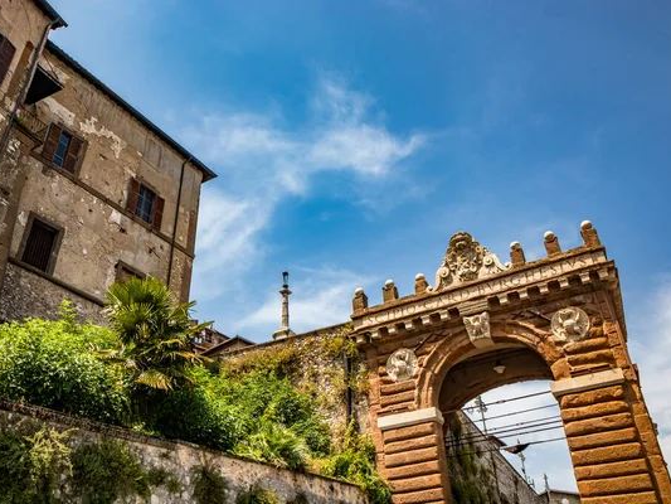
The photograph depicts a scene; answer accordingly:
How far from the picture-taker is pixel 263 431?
40.7ft

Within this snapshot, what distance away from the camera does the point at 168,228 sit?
21121 millimetres

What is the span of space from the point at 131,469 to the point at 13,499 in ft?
6.00

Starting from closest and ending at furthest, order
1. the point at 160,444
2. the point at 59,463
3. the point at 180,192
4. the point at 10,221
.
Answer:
the point at 59,463
the point at 160,444
the point at 10,221
the point at 180,192

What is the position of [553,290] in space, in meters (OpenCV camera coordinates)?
(5.35, 0.94, 14.40)

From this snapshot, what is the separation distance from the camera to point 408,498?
550 inches

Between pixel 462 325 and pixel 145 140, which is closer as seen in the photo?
pixel 462 325

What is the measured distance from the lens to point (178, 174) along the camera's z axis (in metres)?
22.8

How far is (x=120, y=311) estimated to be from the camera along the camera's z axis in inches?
418

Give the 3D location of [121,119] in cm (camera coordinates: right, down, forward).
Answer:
(-775, -481, 2080)

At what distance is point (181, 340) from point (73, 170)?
1015cm

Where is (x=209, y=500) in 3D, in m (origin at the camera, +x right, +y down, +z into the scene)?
(-2.03, 4.02, 9.32)

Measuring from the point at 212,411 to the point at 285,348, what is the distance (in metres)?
7.09

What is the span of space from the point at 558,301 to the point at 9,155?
14.4 metres

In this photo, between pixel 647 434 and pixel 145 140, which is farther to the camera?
pixel 145 140

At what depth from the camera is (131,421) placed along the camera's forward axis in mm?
9799

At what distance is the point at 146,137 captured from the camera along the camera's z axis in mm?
21720

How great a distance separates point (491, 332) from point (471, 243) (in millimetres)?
2654

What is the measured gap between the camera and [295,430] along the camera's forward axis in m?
15.6

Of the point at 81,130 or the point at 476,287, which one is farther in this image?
the point at 81,130

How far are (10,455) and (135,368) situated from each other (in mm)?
3385

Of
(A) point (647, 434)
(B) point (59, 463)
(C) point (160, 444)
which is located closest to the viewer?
(B) point (59, 463)

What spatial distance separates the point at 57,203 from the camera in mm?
17000
